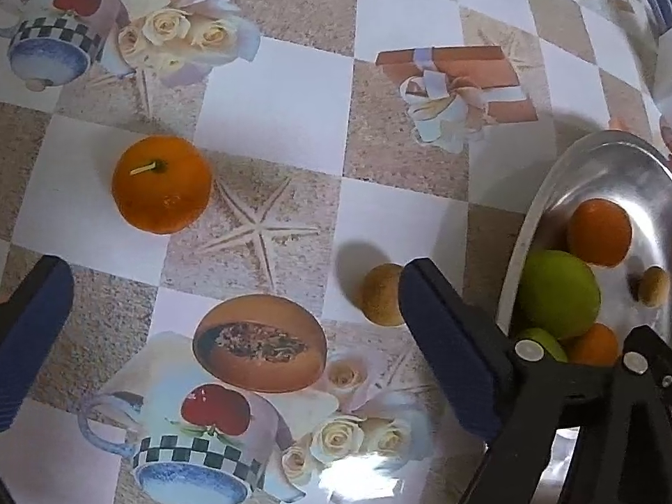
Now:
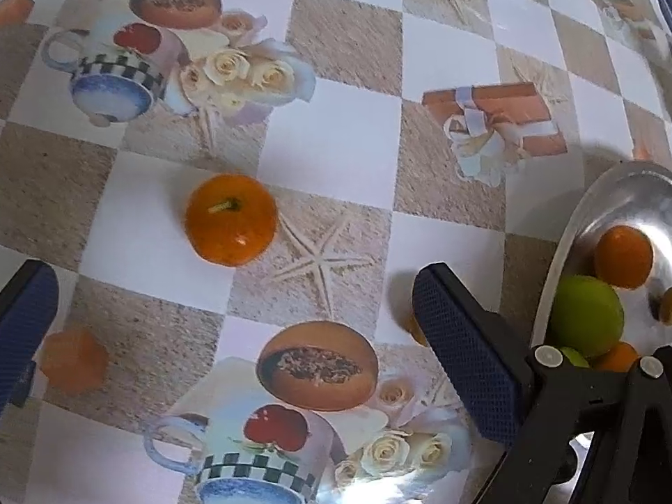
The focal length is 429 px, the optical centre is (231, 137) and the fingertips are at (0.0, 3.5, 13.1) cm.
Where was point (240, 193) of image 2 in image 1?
[169, 155]
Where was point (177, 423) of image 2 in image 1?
[111, 402]
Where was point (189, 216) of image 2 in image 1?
[117, 179]
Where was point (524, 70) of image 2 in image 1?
[490, 34]
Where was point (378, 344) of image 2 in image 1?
[326, 320]
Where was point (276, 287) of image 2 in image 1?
[212, 257]
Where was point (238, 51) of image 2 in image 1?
[179, 11]
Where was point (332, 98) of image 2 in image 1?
[277, 57]
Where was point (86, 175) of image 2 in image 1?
[20, 140]
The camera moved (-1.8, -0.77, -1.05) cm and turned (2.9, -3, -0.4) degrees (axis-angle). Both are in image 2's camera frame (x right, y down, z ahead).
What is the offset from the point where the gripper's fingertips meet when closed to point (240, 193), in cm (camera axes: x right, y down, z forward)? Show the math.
Same point in image 1: (169, 155)
Lens distortion: small
With the camera's turn undone = (169, 155) rotated by (-2.9, 3, 0.4) degrees = (191, 176)
Parallax in x = 191 - 240 = -49 px
Pixels from centre = 191 - 231 = -40 px
Depth = (focal length * move right - pixels from centre * move ahead) / parallax = (429 * (-1.8) - (-40) * (-1.05)) / (-49) = (-772.2 - 42) / (-49) = -814.2 / (-49) = 16.6 cm
Right of the camera = (x - centre x) * depth / focal length = (240 - 231) * 16.6 / 429 = 0.3 cm
Down from the camera = (y - centre y) * depth / focal length = (193 - 137) * 16.6 / 429 = 2.2 cm
From the fingertips = (right, down, depth) - fingertips = (0.3, 2.2, 16.6) - (0.0, 3.5, 13.1) = (0.3, -1.3, 3.5) cm
Between the fingers? no
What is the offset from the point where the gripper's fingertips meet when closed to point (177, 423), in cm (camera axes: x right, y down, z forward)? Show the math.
Same point in image 1: (111, 402)
Lens distortion: too large to triangulate
Depth by eye ≈ 14.7 cm
Right of the camera ≈ -2.2 cm
Down from the camera ≈ 11.8 cm
From the fingertips = (right, down, depth) - fingertips = (-2.2, 11.8, 14.7) - (0.0, 3.5, 13.1) = (-2.2, 8.3, 1.6) cm
Between the fingers? no
